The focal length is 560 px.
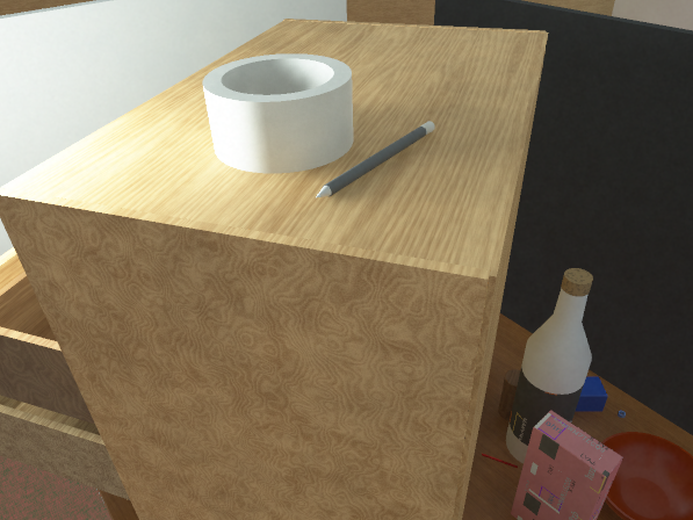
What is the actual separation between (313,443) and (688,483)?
587 mm

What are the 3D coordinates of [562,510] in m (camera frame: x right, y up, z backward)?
(0.244, -0.282, -0.636)

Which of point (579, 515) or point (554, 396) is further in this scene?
point (554, 396)

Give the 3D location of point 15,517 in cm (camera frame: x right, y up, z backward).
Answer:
(-99.9, -77.6, -168.4)

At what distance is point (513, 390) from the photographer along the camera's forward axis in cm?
79.7

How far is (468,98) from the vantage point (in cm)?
47.0

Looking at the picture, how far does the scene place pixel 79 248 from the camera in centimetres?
36.1

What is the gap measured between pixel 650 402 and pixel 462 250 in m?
1.014

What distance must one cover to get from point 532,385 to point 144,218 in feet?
1.767

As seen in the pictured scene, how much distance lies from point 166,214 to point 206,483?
273 mm

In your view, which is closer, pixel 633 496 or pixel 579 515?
pixel 579 515

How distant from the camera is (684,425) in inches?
41.92

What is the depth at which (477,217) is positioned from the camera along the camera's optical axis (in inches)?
12.51

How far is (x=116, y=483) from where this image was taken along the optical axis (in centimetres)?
58.6

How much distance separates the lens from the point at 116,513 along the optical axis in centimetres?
73.2

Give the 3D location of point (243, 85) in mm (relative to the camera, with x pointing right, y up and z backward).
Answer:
(-75, 127, -411)

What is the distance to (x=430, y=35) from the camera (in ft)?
2.069

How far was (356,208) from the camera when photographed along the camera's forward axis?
1.083 feet

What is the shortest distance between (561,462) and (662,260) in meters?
0.530

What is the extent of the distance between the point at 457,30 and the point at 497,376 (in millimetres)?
531
